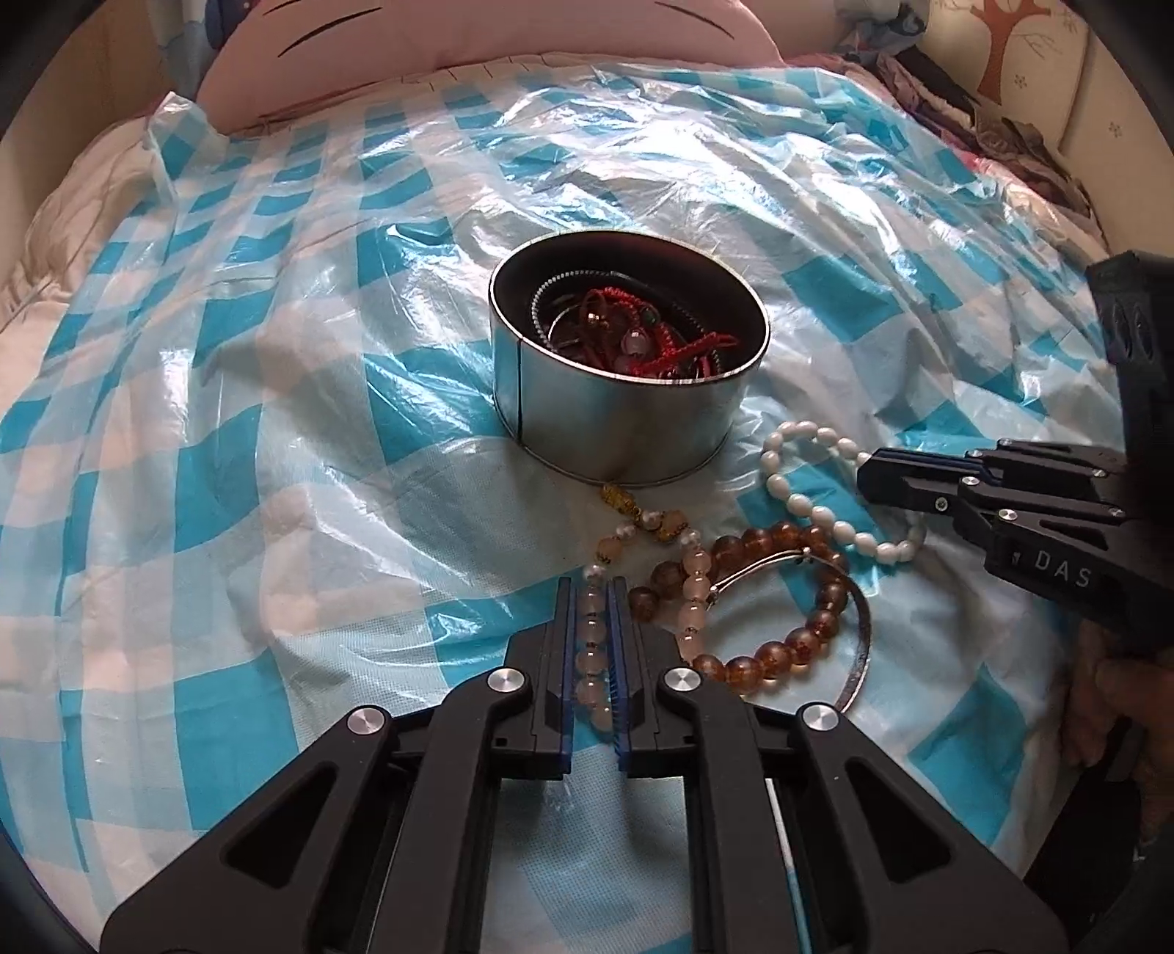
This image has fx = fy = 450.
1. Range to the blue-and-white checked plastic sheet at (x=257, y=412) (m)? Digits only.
0.157
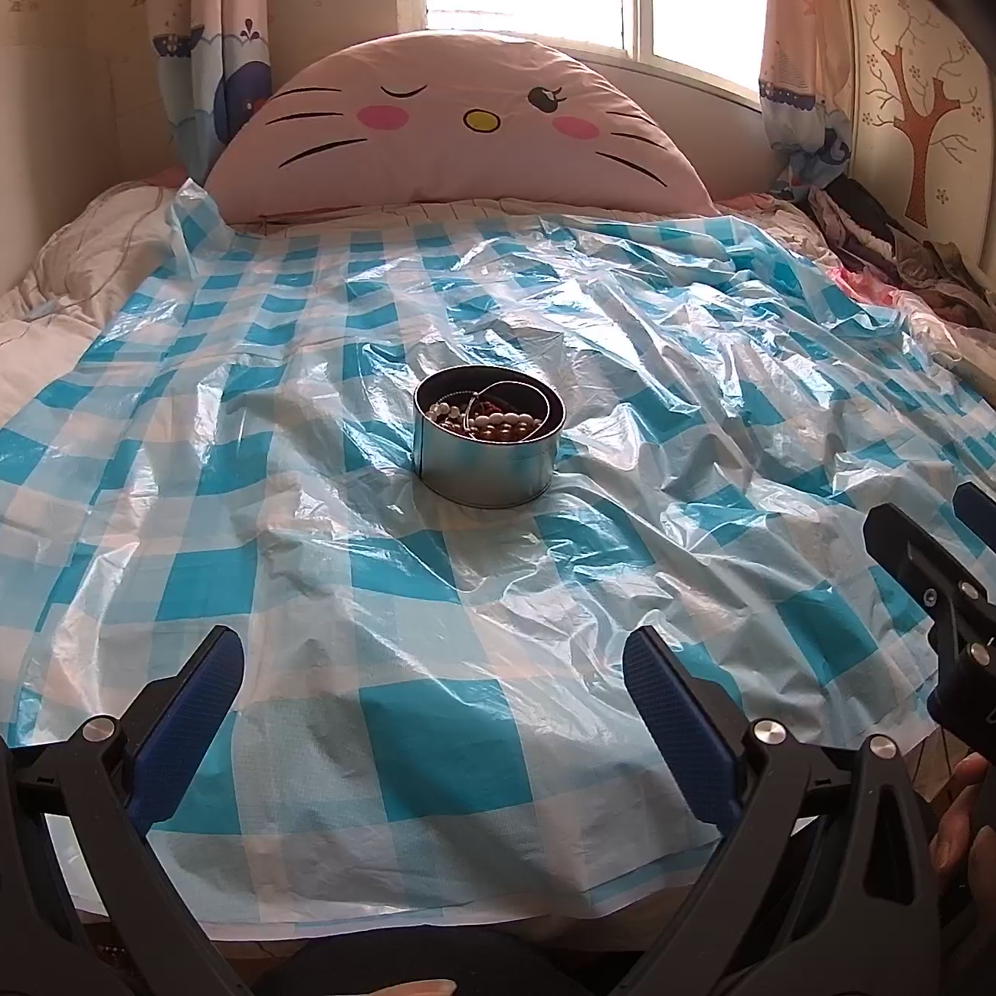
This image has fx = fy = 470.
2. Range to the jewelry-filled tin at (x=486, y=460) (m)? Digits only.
0.271
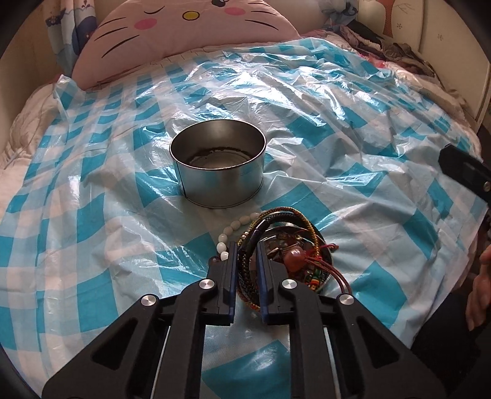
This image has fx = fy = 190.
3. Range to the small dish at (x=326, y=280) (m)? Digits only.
0.118
